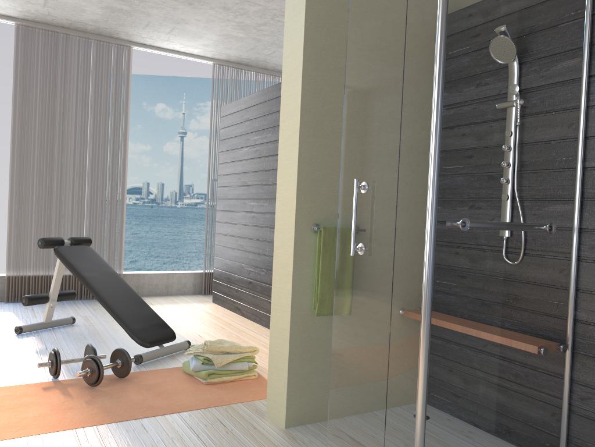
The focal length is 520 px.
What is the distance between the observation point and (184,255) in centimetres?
3483

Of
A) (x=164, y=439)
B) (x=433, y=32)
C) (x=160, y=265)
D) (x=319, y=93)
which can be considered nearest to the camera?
(x=433, y=32)

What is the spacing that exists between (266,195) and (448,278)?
300 cm

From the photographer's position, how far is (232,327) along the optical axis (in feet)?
14.7

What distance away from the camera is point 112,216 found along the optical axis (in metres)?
5.53

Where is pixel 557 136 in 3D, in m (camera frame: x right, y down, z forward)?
(1.02, -0.34, 2.03)

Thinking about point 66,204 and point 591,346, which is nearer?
point 591,346

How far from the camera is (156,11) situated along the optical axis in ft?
15.2

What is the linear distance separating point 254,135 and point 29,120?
7.44 feet

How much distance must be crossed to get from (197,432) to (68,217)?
369 centimetres

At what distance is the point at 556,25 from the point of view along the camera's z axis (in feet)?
6.55

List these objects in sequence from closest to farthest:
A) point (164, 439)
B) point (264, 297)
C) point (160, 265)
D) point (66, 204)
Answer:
point (164, 439), point (264, 297), point (66, 204), point (160, 265)

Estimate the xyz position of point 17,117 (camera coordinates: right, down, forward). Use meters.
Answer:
(-2.74, -1.03, 5.04)

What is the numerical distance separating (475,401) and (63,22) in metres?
5.05

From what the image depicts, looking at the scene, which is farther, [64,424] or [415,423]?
[64,424]

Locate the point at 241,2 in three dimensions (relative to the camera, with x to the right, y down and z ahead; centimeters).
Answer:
(-47, -185, 433)

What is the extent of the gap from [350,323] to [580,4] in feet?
5.18

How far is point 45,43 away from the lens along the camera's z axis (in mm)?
5138

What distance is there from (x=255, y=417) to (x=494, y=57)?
1939 millimetres

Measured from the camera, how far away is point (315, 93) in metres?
2.45

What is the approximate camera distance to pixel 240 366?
10.1ft

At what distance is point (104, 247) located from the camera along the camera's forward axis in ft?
18.1

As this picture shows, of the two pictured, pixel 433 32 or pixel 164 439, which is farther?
pixel 164 439
